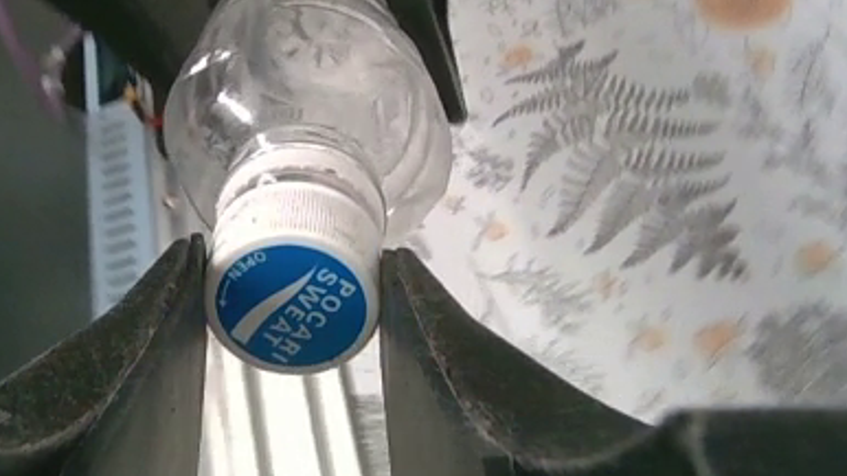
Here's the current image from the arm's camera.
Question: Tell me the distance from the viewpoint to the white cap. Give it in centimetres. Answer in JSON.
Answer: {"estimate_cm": 13.2}

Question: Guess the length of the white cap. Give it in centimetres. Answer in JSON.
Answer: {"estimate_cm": 3.8}

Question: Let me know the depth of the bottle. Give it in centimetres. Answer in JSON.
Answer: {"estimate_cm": 15.4}

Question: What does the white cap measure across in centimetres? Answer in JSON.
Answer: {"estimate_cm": 2.6}

